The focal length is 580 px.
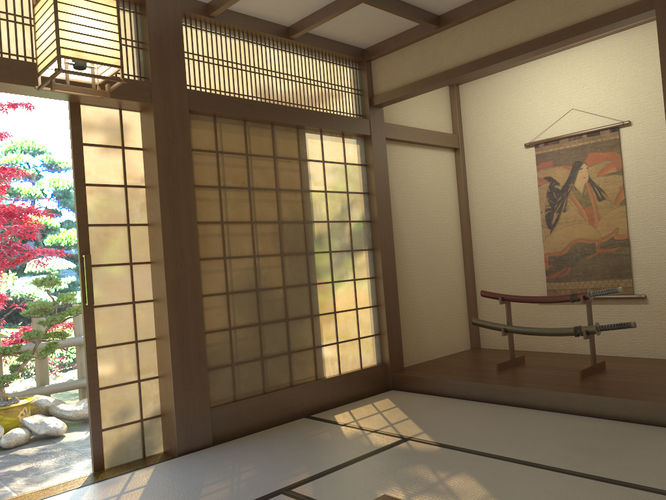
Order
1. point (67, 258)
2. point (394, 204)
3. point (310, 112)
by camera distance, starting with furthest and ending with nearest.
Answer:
point (67, 258), point (394, 204), point (310, 112)

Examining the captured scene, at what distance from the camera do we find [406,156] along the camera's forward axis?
5.50 metres

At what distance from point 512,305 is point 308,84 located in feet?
9.57

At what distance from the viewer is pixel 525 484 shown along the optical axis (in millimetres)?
2745

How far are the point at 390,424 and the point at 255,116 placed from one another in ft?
7.83

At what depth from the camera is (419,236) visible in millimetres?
5557

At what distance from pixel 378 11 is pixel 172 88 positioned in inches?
66.3

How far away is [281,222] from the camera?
4.42 m

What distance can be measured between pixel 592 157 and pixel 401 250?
186 cm

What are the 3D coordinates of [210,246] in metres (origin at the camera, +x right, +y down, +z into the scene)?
(-0.85, -0.02, 3.98)

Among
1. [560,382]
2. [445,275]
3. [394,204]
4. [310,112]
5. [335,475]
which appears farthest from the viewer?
[445,275]

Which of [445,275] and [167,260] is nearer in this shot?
[167,260]

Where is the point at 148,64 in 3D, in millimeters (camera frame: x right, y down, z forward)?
(-1179, -1188, 3689)

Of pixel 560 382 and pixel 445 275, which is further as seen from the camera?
pixel 445 275

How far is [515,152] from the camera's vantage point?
5636 mm

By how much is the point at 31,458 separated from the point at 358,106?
379cm

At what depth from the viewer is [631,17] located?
353 cm

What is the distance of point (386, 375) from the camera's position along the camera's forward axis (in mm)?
5048

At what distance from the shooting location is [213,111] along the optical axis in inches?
157

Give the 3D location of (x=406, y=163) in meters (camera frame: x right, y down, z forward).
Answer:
(0.70, -0.82, 5.50)

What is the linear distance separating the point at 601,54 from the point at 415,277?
253 centimetres

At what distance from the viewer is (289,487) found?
294 centimetres

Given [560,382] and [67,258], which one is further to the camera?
[67,258]
